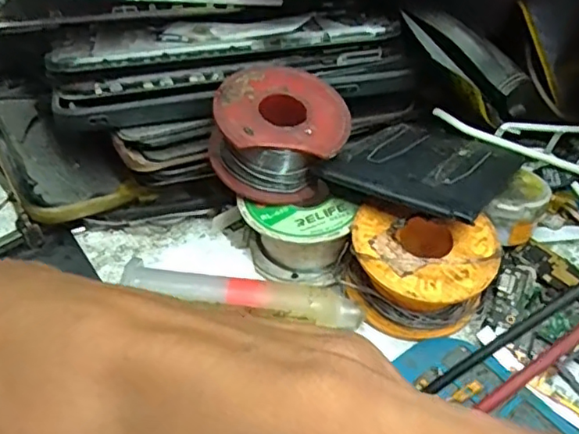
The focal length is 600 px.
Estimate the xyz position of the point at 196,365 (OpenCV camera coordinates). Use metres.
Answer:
(-0.017, 0.028, 0.112)

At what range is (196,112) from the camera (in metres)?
0.25

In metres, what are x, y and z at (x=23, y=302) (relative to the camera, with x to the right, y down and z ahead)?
(-0.058, 0.019, 0.131)

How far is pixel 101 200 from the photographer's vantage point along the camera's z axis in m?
0.25

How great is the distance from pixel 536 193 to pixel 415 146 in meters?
0.05

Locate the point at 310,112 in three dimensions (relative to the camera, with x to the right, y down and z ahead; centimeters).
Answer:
(0.8, -4.0, 23.0)

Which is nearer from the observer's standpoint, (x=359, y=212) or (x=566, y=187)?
(x=359, y=212)

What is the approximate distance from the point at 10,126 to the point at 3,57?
0.07 meters

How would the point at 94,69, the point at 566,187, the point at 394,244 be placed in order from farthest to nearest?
the point at 566,187
the point at 94,69
the point at 394,244

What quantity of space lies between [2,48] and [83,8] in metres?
0.06

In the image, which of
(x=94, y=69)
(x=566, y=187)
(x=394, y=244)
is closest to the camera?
(x=394, y=244)

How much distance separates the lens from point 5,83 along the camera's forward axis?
0.31 meters

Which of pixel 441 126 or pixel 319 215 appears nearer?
pixel 319 215

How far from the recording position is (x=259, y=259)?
25.0cm

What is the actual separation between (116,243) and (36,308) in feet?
0.43

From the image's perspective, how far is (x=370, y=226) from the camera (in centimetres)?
22.2

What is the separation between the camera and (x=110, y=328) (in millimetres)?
122

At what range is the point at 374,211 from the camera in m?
0.23

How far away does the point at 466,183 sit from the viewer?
223mm

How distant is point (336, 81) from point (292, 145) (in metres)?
0.06

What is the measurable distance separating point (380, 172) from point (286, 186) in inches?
1.47

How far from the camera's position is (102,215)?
257mm

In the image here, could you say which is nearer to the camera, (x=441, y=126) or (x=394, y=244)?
(x=394, y=244)
